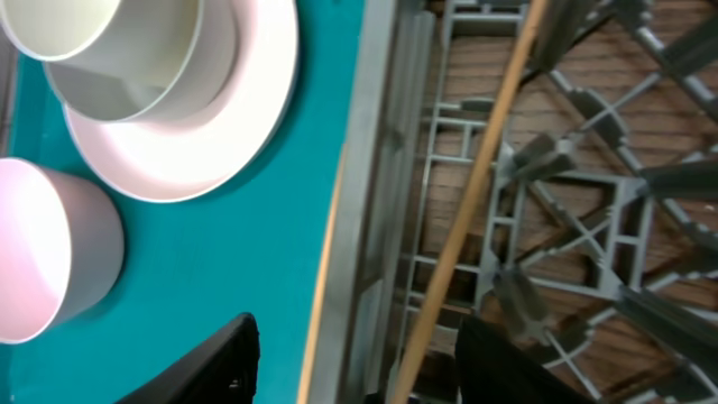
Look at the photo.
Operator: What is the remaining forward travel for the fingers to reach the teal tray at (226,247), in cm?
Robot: That'd be 13.4 centimeters.
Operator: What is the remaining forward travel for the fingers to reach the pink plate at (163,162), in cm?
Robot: That'd be 16.4 centimeters.
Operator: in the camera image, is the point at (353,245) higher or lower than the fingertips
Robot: In the camera image, the point at (353,245) appears higher than the fingertips.
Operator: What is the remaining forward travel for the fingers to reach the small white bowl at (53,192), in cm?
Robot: That'd be 13.0 centimeters.
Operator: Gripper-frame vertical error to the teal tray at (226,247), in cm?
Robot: In gripper coordinates, the vertical correction needed to align with the teal tray at (226,247) is 5.7 centimeters down.
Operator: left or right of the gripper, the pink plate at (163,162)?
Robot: Hmm, left.
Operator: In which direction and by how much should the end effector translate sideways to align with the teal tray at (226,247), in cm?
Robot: 8.7 centimeters left to line up with the teal tray at (226,247).
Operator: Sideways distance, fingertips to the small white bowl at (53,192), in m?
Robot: 0.187 meters left.
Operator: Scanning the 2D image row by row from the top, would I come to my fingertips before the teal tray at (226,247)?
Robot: No.
